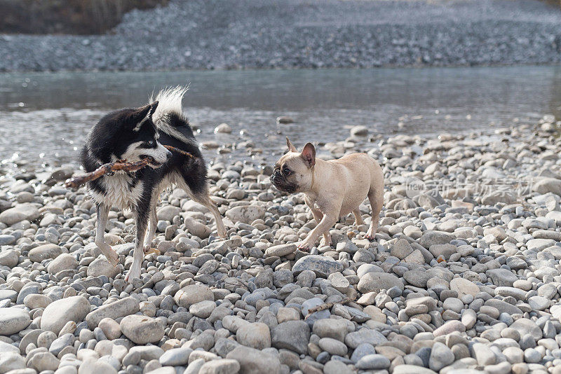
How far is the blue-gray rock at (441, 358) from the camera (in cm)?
270.9
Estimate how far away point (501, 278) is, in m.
3.814
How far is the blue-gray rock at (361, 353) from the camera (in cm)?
281.2
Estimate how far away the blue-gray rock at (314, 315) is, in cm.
325.2
